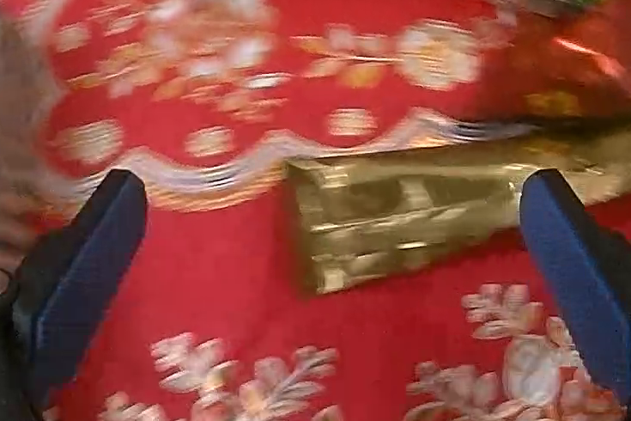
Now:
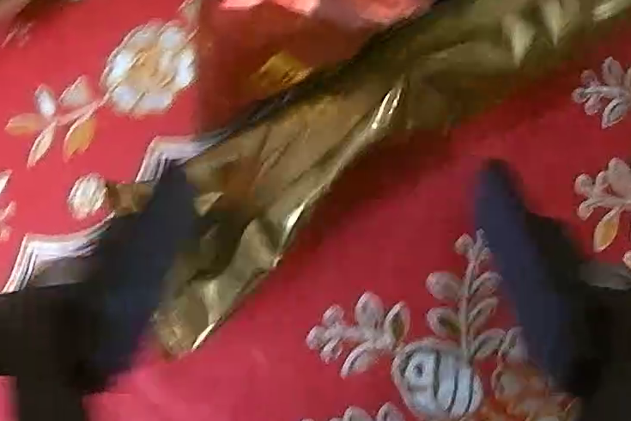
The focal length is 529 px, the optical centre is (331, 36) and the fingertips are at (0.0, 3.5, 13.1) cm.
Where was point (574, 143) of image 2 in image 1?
out of view
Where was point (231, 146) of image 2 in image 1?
[484, 141]
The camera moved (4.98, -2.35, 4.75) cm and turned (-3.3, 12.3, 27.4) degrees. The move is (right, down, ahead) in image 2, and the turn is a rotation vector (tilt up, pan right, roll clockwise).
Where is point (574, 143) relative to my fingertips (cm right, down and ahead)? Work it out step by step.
Match in image 1: out of view, so can't triangulate
Depth by eye ≈ 14.2 cm
Right of the camera ≈ 7.2 cm
Down from the camera ≈ 3.2 cm
From the fingertips = (right, down, depth) - fingertips = (7.2, 3.2, 14.2) - (0.0, 3.5, 13.1) = (7.2, -0.3, 1.1) cm
Would the fingertips close on that exact spot? no
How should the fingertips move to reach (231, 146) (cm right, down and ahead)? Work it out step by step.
Match in image 1: (484, 141)
Lens distortion: too large to triangulate
Depth by eye ≈ 12.1 cm
Right of the camera = (x - centre x) * depth / focal length = (231 - 331) * 12.1 / 529 = -2.3 cm
Down from the camera = (y - centre y) * depth / focal length = (146 - 36) * 12.1 / 529 = 2.5 cm
From the fingertips = (right, down, depth) - fingertips = (-2.3, 2.5, 12.1) - (0.0, 3.5, 13.1) = (-2.3, -1.0, -1.0) cm
Would the fingertips close on that exact spot? maybe
